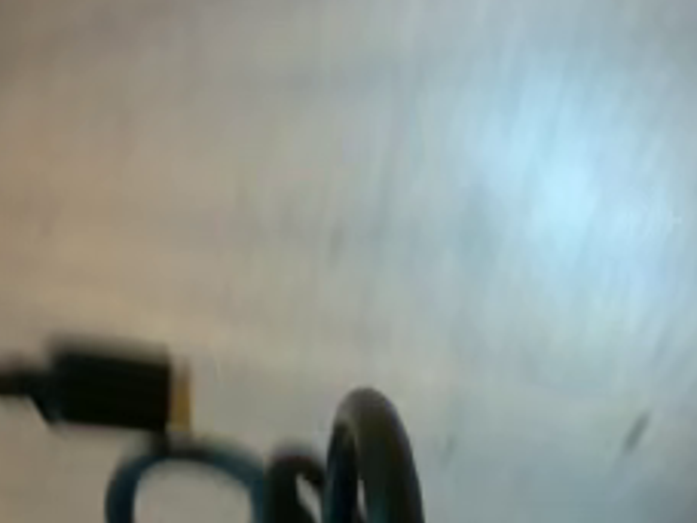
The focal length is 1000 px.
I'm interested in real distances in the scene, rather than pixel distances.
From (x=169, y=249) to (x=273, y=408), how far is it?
0.09 metres

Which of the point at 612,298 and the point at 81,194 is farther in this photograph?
the point at 81,194

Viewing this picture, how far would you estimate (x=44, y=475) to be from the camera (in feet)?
1.53

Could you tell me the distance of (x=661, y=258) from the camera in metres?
0.25

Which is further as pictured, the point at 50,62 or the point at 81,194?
the point at 50,62

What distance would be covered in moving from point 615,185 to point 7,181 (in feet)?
1.17

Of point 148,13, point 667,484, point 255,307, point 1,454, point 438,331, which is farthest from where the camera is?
point 1,454

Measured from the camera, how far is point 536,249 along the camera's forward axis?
0.923 ft

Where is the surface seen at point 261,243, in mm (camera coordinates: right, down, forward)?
(-31, -6, 370)

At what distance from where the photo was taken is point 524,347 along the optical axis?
0.916 ft

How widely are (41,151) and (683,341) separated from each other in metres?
0.36

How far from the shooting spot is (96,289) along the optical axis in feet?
1.48

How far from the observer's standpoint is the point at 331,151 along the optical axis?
349mm

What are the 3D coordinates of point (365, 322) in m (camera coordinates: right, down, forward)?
(0.006, 0.020, 0.326)

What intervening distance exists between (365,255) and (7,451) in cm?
25.6

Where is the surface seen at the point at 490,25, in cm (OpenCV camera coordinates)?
(4.3, -7.1, 30.5)

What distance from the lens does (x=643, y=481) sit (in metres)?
0.25

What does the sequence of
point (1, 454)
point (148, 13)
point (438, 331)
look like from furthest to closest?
1. point (1, 454)
2. point (148, 13)
3. point (438, 331)

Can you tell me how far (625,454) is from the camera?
252mm

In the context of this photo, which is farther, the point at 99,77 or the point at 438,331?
the point at 99,77

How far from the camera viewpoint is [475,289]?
0.29 metres

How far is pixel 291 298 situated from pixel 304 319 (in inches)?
0.43

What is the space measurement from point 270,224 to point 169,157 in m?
0.07
